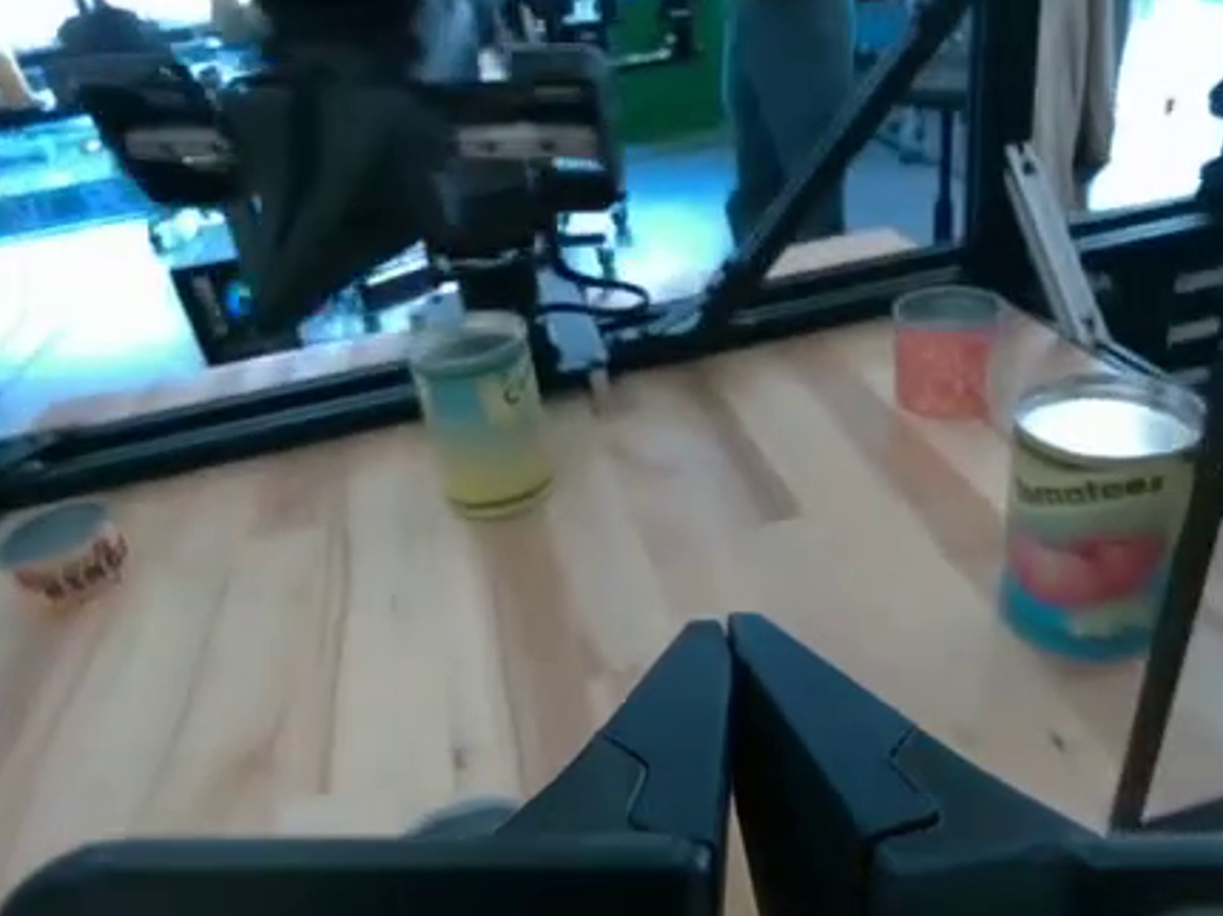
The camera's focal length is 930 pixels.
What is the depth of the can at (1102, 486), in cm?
36.9
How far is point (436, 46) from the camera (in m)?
0.30
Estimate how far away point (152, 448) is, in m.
0.62
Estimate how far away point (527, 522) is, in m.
0.52
